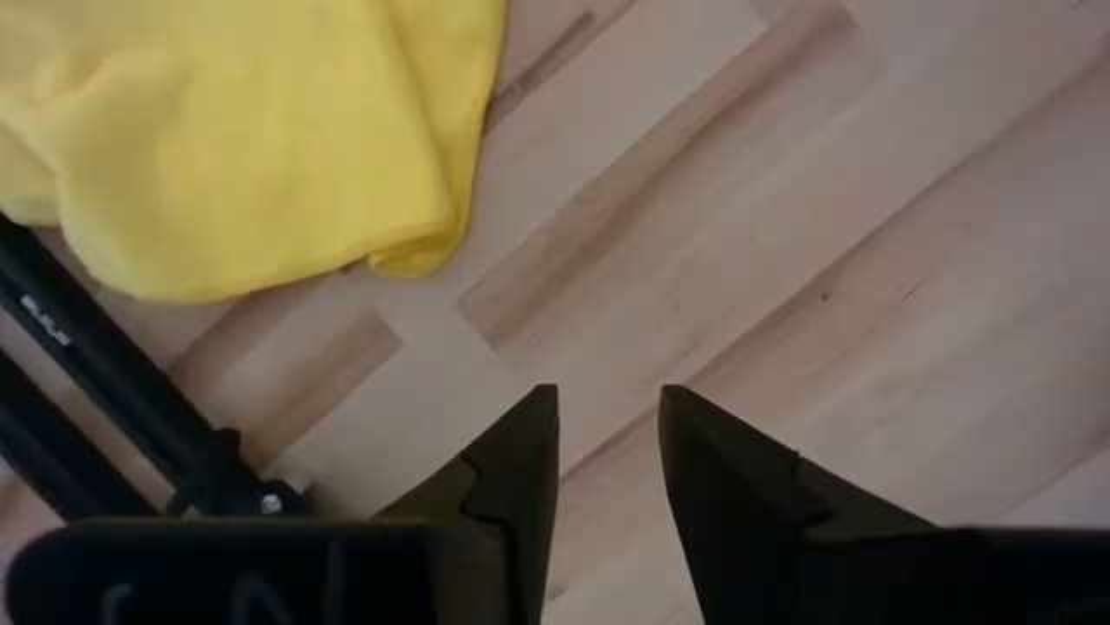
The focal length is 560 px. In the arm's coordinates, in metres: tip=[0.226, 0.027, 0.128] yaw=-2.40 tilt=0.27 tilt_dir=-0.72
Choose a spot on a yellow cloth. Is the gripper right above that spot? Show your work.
Yellow cloth: pixel (240, 136)
Where the gripper would land: (593, 334)
Gap right in the image ≈ -0.150 m
Gap up in the image ≈ 0.087 m
Image right, in the arm's axes = (cos(yaw), sin(yaw)) = (cos(-2.40), sin(-2.40)) = (-0.737, -0.675)
Image up, in the arm's axes = (-sin(yaw), cos(yaw)) = (0.675, -0.737)
Move = gap right × image right + gap up × image up = -0.150 × (-0.737, -0.675) + 0.087 × (0.675, -0.737) = (0.169, 0.037) m
New position = tip + move = (0.226, 0.027) + (0.169, 0.037) = (0.395, 0.064) m
Length of the move = √(0.169² + 0.037²) = 0.173 m
Lined up (within 0.02 m)? 0.173 ≥ 0.02, so no
